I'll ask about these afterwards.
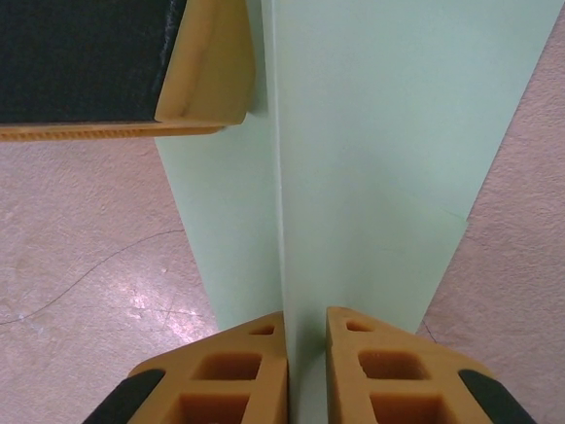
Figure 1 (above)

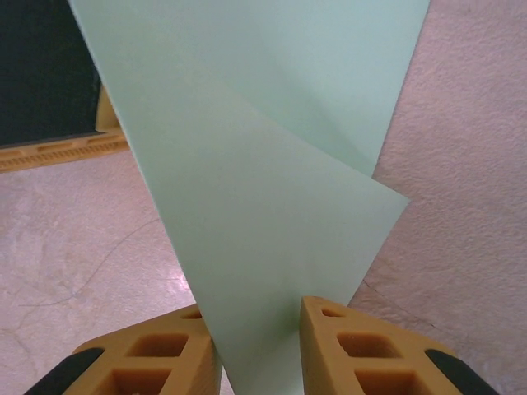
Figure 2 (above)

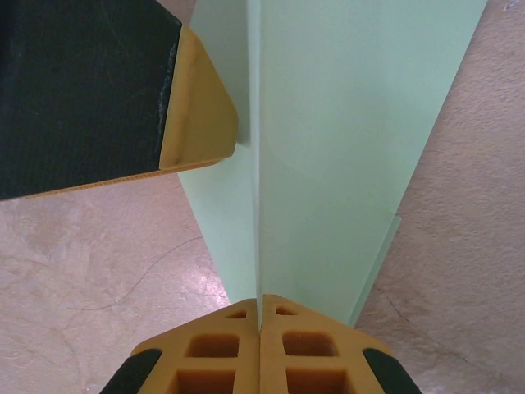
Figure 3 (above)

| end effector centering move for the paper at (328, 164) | Right: 0.8 inches, up: 1.3 inches. |
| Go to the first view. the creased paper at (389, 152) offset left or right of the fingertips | Right: 0.8 inches. |
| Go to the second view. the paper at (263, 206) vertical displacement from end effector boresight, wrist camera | Up: 1.3 inches. |
